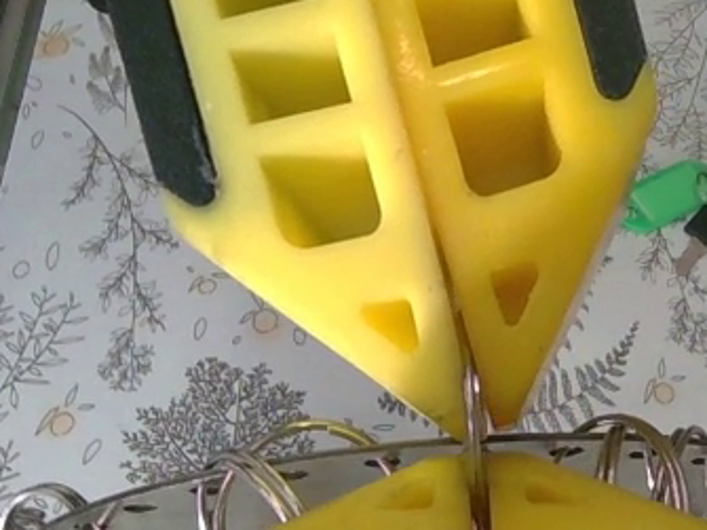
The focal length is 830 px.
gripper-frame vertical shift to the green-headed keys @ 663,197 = 3.0 inches down
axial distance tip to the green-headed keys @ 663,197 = 9.1 inches
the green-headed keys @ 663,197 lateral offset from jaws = 3.1 inches right
